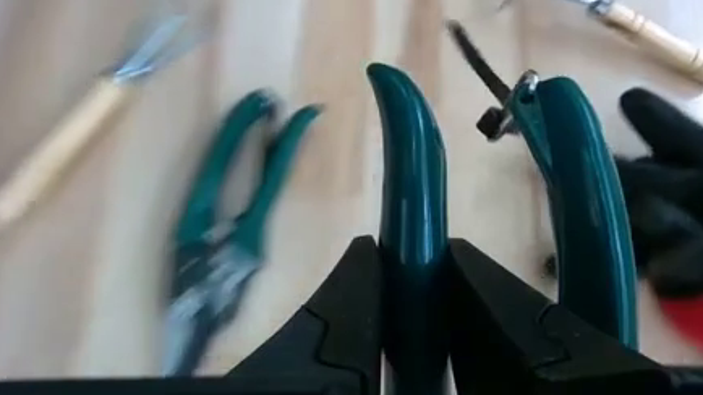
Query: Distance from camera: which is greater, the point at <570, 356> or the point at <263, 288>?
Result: The point at <263, 288> is deeper.
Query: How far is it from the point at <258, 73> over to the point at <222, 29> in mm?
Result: About 35 mm.
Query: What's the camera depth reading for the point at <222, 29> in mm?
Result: Its depth is about 309 mm.
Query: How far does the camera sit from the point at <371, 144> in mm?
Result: 303 mm or so.
